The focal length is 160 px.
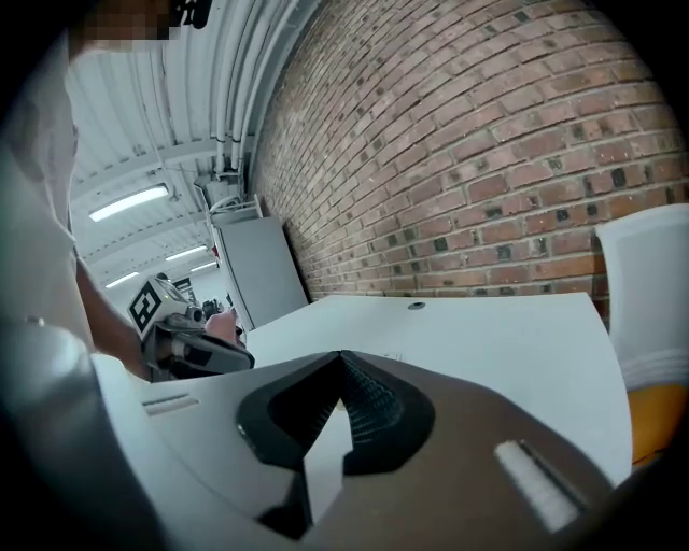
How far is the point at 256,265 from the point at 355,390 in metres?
1.347

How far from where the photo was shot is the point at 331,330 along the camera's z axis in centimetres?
55.7

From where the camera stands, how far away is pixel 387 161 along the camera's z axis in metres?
0.502

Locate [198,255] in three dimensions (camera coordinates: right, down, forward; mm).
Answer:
(-3952, -497, 3597)

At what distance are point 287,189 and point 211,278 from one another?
422.3 cm

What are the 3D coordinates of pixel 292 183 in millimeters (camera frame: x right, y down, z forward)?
(-376, -682, 1105)

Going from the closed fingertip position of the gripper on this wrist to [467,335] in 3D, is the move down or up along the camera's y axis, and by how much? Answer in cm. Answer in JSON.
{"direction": "down", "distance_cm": 7.7}

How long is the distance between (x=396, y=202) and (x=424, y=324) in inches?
16.45

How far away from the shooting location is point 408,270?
60.0 centimetres

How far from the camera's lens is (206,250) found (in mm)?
3719

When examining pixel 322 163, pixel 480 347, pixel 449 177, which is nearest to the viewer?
pixel 480 347

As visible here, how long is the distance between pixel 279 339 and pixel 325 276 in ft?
2.010

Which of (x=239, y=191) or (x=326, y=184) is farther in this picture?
(x=239, y=191)

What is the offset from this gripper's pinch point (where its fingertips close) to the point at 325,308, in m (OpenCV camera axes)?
(-0.083, 0.137, 0.764)

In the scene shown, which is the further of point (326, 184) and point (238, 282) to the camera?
point (238, 282)

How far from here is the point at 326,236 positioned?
0.974 m

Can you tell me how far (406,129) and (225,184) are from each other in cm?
274.1

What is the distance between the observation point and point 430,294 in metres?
0.555

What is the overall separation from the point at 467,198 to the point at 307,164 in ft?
2.928

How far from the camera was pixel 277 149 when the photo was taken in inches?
44.10

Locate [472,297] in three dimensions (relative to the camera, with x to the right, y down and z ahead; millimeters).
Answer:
(410, 76, 429)

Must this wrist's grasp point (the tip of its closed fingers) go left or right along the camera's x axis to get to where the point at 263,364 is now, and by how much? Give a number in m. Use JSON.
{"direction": "left", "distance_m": 0.244}

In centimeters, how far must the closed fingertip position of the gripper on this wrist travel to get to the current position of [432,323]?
37.4

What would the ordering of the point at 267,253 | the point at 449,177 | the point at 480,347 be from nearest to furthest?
the point at 480,347
the point at 449,177
the point at 267,253

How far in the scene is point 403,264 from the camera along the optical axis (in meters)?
0.612

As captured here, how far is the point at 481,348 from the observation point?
0.229m

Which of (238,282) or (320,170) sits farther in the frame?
(238,282)
